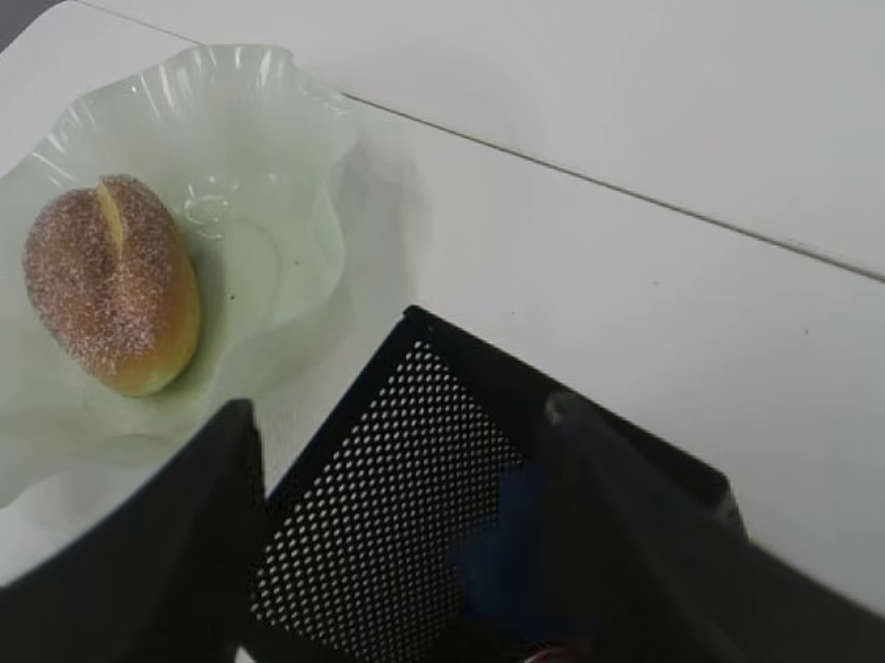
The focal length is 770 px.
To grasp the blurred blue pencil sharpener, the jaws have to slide right.
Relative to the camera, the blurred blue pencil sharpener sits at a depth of 208 millimeters.
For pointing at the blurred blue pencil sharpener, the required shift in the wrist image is down.
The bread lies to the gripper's left.
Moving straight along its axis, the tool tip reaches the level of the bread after 177 millimeters.
